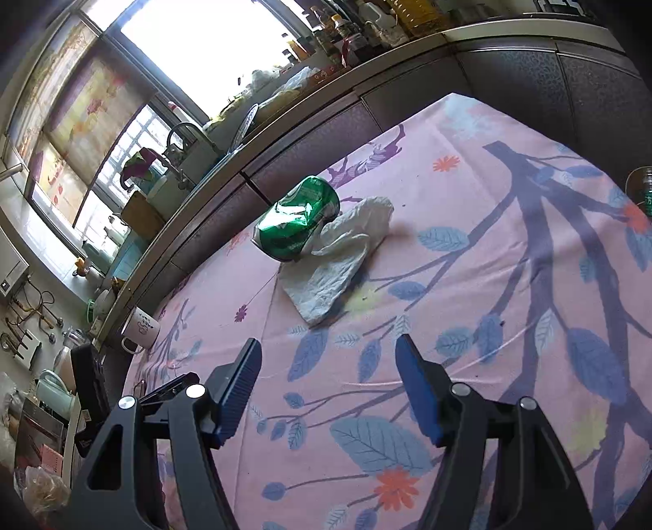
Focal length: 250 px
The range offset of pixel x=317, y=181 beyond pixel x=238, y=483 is 11.2 centimetres.
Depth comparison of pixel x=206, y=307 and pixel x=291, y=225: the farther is pixel x=206, y=307.
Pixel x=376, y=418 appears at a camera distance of 13.4 centimetres.
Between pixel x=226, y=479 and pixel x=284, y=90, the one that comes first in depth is pixel x=226, y=479.
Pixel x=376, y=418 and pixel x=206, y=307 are 35.6 centimetres apart.
